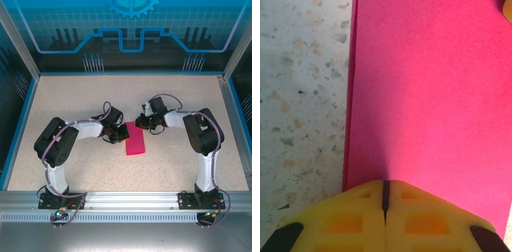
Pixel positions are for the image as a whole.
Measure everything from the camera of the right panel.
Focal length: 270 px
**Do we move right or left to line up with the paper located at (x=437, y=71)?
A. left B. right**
B.

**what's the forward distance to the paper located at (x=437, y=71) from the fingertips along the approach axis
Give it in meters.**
0.015m.

